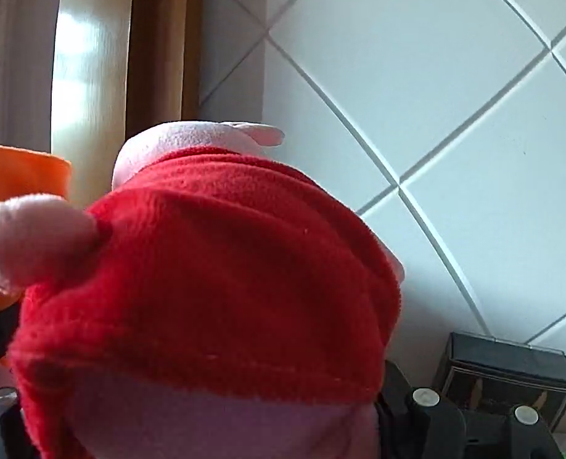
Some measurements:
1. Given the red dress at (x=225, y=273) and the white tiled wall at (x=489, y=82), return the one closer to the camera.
red dress
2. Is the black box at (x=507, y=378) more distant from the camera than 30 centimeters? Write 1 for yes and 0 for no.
1
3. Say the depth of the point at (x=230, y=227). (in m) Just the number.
0.074
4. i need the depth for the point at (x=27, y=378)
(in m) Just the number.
0.056
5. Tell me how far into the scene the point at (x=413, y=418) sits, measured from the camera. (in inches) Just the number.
3.2
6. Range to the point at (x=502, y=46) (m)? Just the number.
0.563
